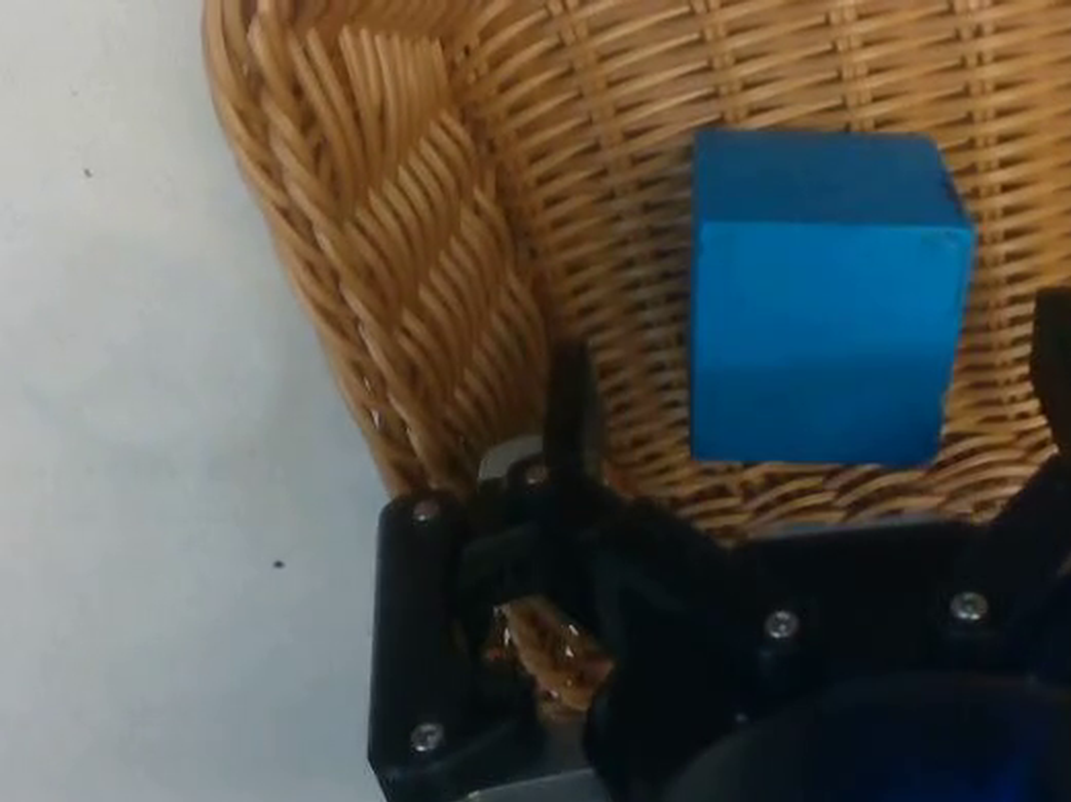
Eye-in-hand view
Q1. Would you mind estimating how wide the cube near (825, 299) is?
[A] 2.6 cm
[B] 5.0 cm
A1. [B]

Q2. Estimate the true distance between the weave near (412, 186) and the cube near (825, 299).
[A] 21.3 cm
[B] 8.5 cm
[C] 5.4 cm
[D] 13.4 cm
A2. [B]

